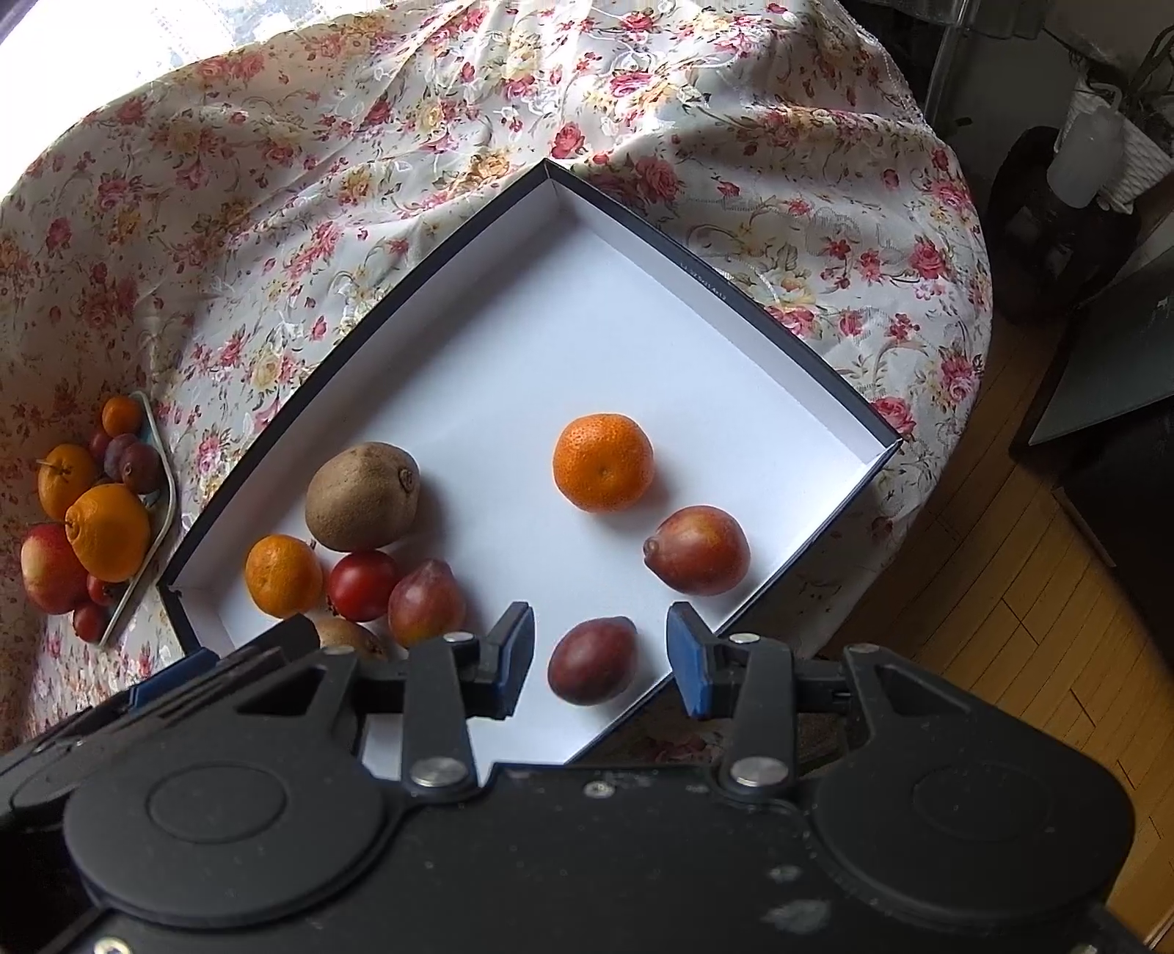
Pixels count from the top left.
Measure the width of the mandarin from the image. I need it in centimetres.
Approx. 4.2cm
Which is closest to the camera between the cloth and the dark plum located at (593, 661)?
The dark plum
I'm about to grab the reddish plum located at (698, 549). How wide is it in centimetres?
Approx. 3.8cm
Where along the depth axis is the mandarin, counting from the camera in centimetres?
Approx. 21.5cm
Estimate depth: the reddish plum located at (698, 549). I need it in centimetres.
Approx. 20.3cm
